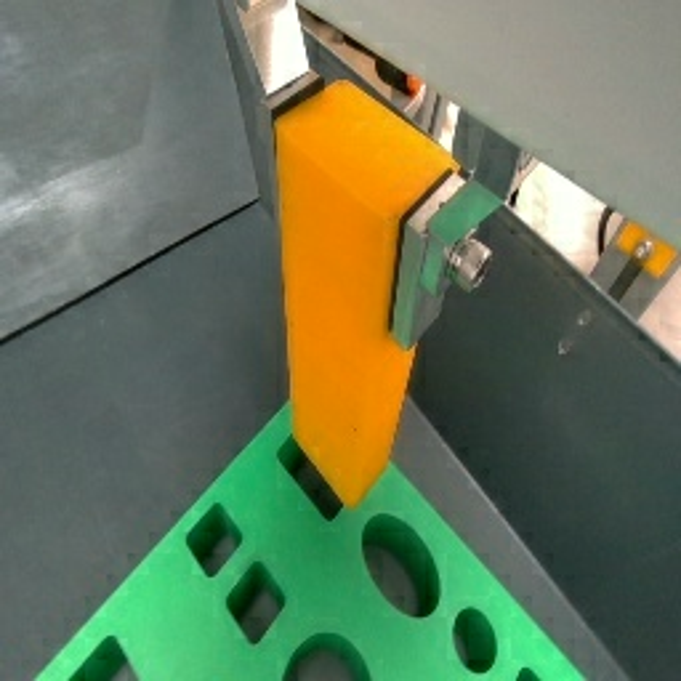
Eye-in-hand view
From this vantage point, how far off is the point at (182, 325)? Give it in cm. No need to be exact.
Approximately 39cm.
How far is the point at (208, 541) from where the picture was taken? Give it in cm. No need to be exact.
Maybe 29cm.
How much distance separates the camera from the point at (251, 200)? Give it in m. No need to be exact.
It's about 0.48m away.
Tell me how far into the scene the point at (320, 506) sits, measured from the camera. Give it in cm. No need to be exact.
That's 32cm.
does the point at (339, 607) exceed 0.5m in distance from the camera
No.
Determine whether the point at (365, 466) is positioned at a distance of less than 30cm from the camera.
Yes.
